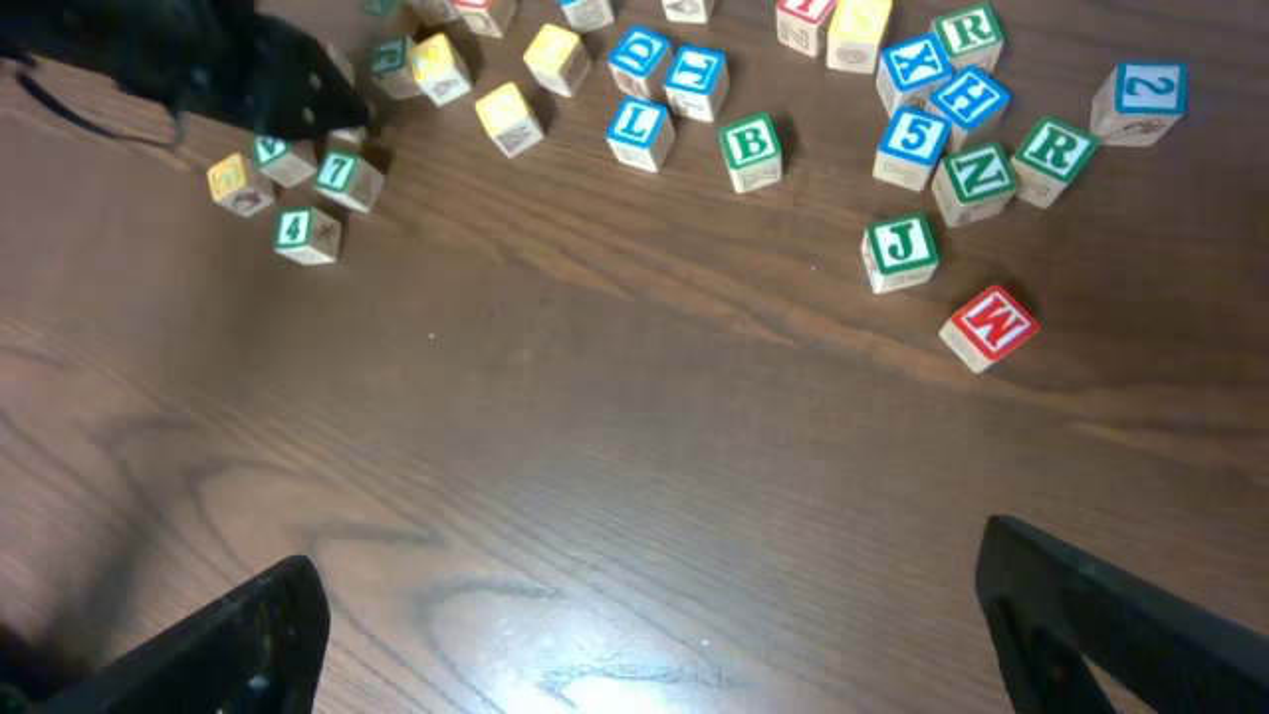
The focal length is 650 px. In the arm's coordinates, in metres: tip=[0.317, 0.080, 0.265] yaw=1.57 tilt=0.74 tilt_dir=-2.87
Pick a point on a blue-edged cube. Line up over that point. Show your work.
Blue-edged cube: at (1139, 102)
Where the gripper would land: (750, 551)
Error right in the picture ≈ 0.208 m
Error up in the picture ≈ 0.219 m
Picture right, in the arm's axes = (cos(yaw), sin(yaw)) = (cos(1.57), sin(1.57)) = (0.001, 1.000)
Picture up, in the arm's axes = (-sin(yaw), cos(yaw)) = (-1.000, 0.001)
Move = error right × picture right + error up × picture up = 0.208 × (0.001, 1.000) + 0.219 × (-1.000, 0.001) = (-0.219, 0.208) m
New position = tip + move = (0.317, 0.080) + (-0.219, 0.208) = (0.098, 0.288) m
Length of the move = √((-0.219)² + 0.208²) = 0.302 m
Already lined up (within 0.02 m)? 0.302 ≥ 0.02, so no
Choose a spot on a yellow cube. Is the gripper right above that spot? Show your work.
Yellow cube: at (504, 112)
Where the gripper would land: (750, 551)
Error right in the picture ≈ -0.143 m
Error up in the picture ≈ 0.275 m
Picture right, in the arm's axes = (cos(yaw), sin(yaw)) = (cos(1.57), sin(1.57)) = (0.001, 1.000)
Picture up, in the arm's axes = (-sin(yaw), cos(yaw)) = (-1.000, 0.001)
Move = error right × picture right + error up × picture up = -0.143 × (0.001, 1.000) + 0.275 × (-1.000, 0.001) = (-0.275, -0.143) m
New position = tip + move = (0.317, 0.080) + (-0.275, -0.143) = (0.042, -0.063) m
Length of the move = √((-0.275)² + (-0.143)²) = 0.310 m
Lined up (within 0.02 m)? 0.310 ≥ 0.02, so no
